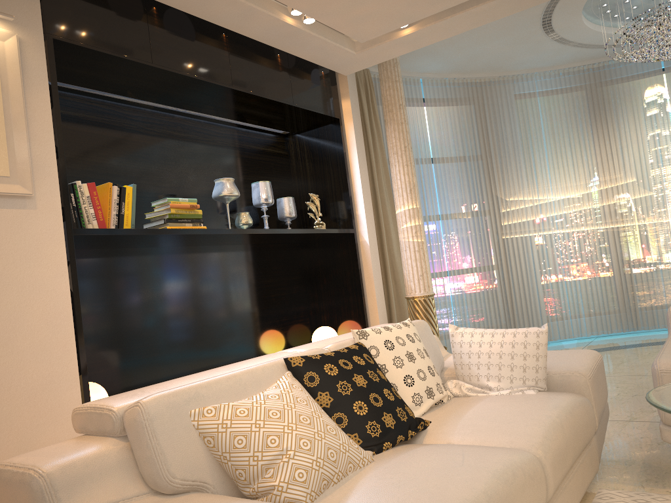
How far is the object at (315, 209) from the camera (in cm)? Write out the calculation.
Edge pixels: (310, 193), (318, 229)
Real span ≈ 28.6 cm
Apparent span = √((318 − 310)² + (229 − 193)²) = 37 px
Focal length ≈ 580 px
Depth = focal length × real span ÷ apparent span = 580 × 28.6 ÷ 37 = 448.3 cm
